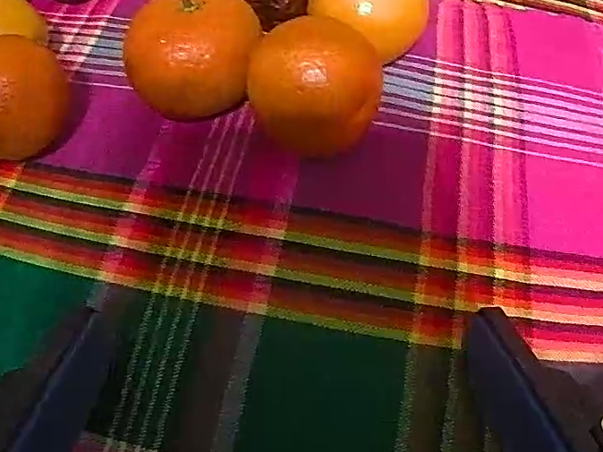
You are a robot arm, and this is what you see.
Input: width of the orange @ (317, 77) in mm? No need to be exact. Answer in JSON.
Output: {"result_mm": 34}
